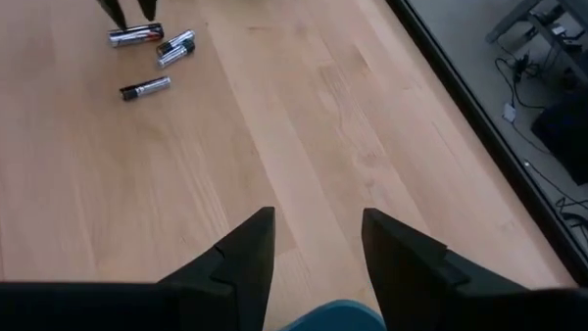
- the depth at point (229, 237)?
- approx. 0.079m
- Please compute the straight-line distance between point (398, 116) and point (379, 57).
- approx. 0.096m
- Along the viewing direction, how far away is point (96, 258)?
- approx. 0.211m
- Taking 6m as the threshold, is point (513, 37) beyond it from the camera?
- no
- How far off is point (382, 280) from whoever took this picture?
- approx. 0.088m
